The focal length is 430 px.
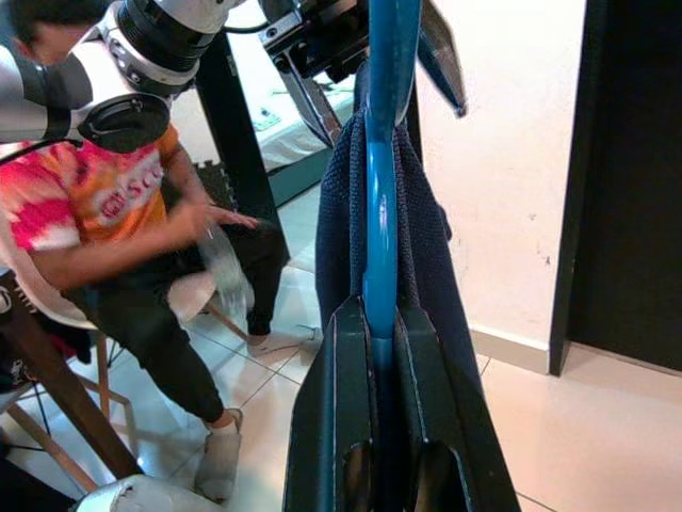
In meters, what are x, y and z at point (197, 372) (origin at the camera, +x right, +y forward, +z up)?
(-0.354, 1.062, -0.306)

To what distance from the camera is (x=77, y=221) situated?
904 millimetres

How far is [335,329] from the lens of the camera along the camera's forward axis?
81 millimetres

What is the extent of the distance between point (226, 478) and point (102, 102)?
989 millimetres

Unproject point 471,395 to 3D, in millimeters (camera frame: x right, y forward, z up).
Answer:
(22, 71, -24)

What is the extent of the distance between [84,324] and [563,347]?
1148 millimetres

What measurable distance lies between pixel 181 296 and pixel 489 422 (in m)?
1.086

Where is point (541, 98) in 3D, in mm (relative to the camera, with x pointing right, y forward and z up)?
(393, 846, 293)

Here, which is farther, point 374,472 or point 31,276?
point 31,276

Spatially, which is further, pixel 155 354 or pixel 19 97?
pixel 155 354

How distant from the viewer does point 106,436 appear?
903 mm

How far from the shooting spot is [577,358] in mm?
1152

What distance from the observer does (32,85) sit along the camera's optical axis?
0.286m

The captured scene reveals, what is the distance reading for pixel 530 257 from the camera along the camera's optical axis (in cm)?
99.4

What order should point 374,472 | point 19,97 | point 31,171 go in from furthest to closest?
point 31,171, point 19,97, point 374,472

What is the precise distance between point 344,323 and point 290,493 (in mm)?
30

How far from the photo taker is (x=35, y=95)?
0.942 feet

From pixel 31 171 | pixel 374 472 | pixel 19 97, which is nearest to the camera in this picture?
pixel 374 472

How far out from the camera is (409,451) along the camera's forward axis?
6.8cm

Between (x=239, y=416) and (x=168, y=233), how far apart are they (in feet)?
1.812

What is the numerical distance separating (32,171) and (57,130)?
0.651 metres

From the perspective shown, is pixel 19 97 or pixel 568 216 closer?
pixel 19 97

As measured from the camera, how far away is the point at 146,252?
945 millimetres
